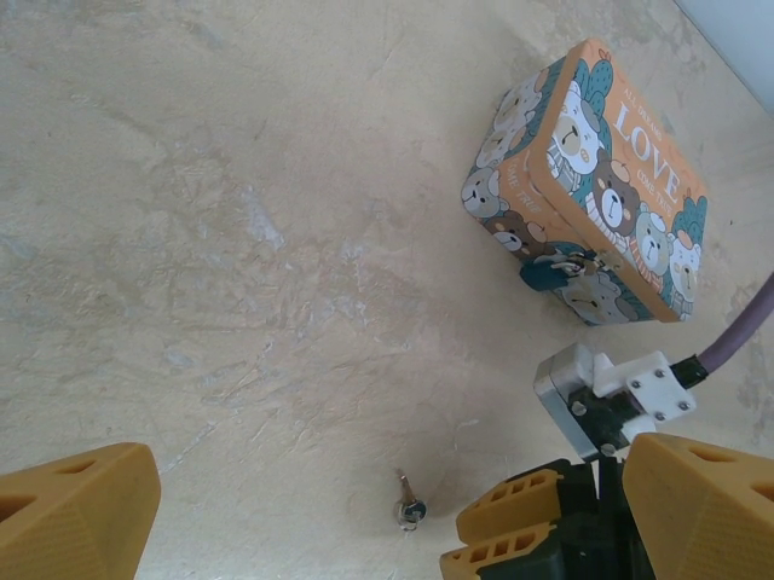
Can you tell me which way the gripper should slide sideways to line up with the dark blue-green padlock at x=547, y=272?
right
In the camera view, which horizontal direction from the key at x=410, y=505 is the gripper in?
left
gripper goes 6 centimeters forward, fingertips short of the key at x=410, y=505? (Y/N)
Y
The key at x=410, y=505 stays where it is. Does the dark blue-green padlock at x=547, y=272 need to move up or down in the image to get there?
down
